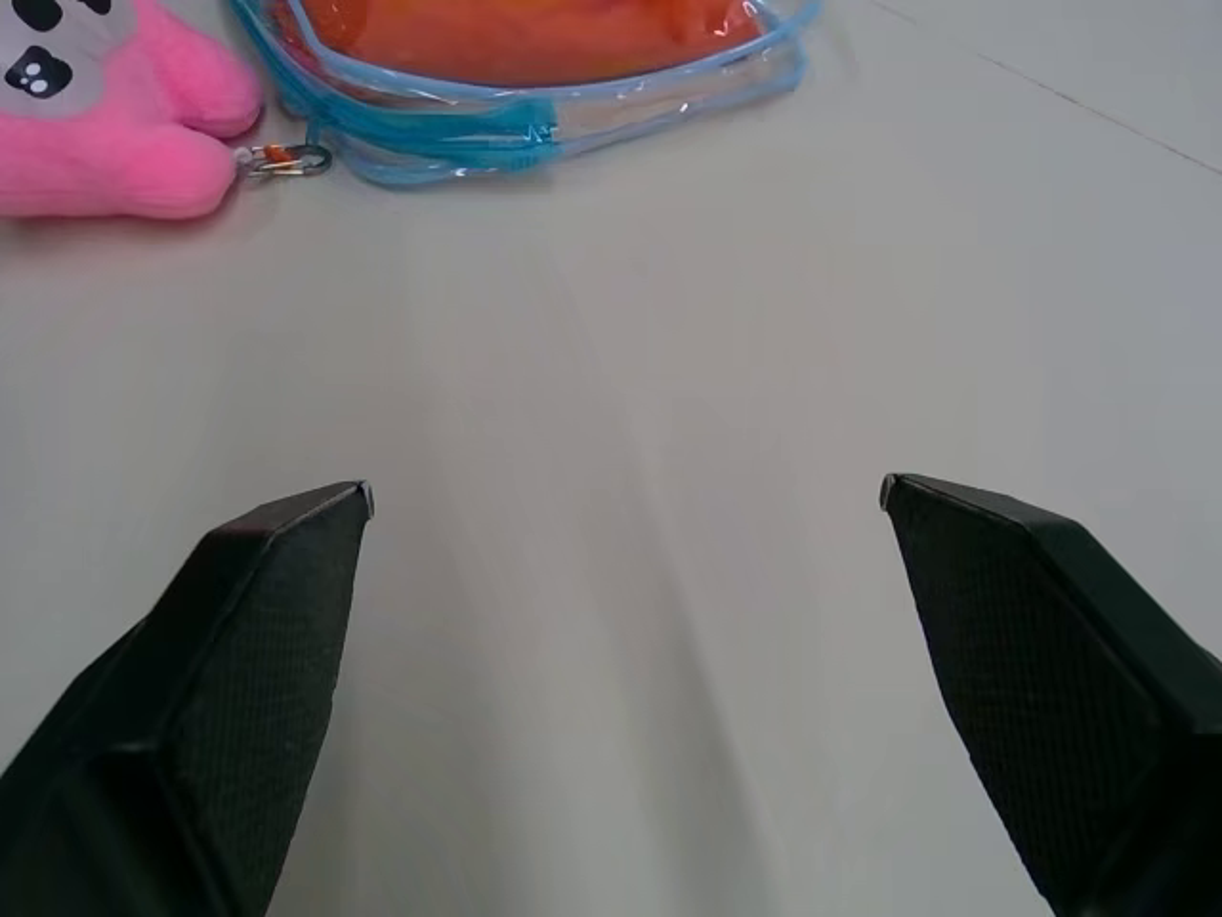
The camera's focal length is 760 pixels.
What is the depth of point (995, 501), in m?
0.082
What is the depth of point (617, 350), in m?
0.208
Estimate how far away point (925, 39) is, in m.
0.308
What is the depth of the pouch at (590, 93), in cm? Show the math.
Real size ≈ 17.4 cm
Endpoints: (279, 93), (779, 93)
Size in the image = 779 − 279 = 500 px
Depth = focal length × real size ÷ size in the image = 760 × 17.4 ÷ 500 = 26.4 cm
